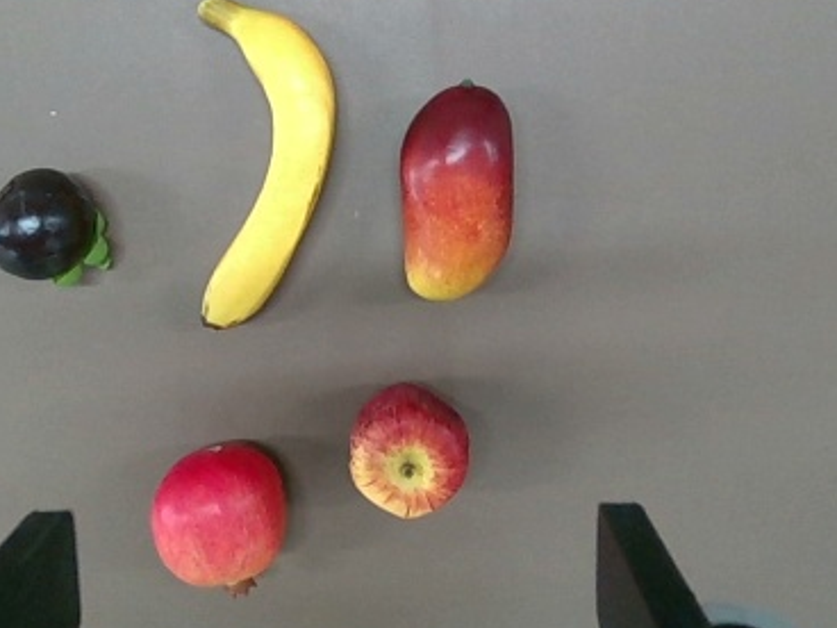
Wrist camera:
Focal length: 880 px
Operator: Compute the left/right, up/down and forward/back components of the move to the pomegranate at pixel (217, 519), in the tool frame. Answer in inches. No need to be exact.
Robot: left: 4 inches, down: 6 inches, forward: 12 inches
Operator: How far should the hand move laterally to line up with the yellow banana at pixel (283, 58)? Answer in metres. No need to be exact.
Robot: left: 0.05 metres
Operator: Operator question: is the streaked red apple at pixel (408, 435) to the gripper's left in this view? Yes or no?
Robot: no
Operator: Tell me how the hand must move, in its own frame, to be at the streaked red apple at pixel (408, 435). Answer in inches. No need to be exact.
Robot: right: 1 inch, down: 4 inches, forward: 12 inches
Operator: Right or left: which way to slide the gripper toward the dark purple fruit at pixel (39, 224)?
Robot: left
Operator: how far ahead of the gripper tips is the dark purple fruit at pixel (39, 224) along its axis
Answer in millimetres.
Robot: 315 millimetres
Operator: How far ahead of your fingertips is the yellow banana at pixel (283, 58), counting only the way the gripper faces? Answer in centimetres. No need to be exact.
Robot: 33 centimetres
